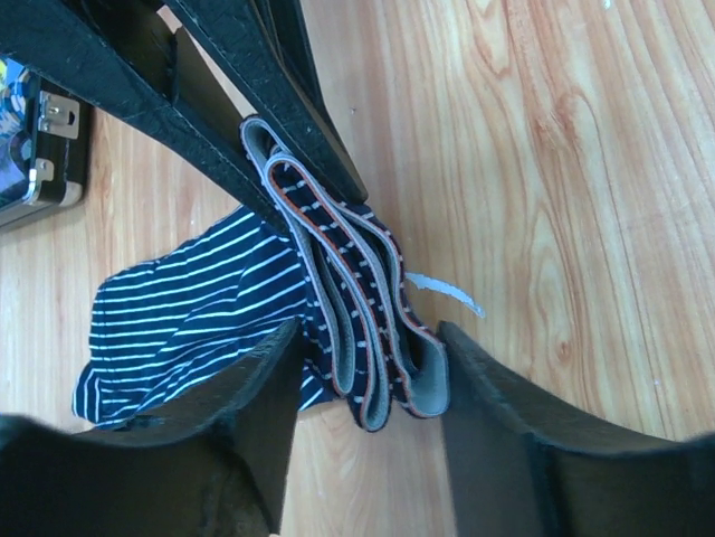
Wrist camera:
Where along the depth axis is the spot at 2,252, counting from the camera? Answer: I'd estimate 483 millimetres.
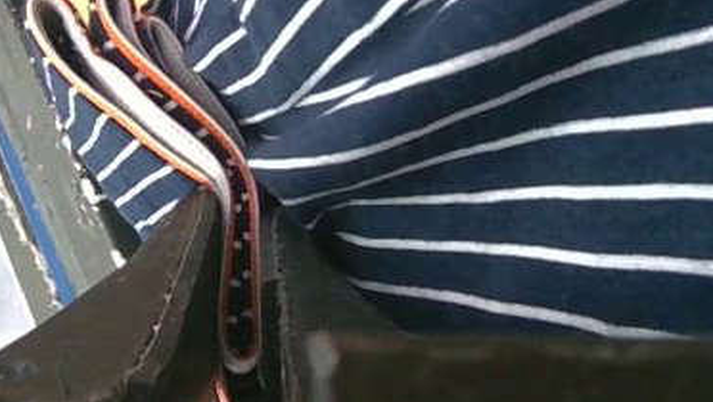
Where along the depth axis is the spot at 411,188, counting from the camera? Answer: I'd estimate 107 millimetres.
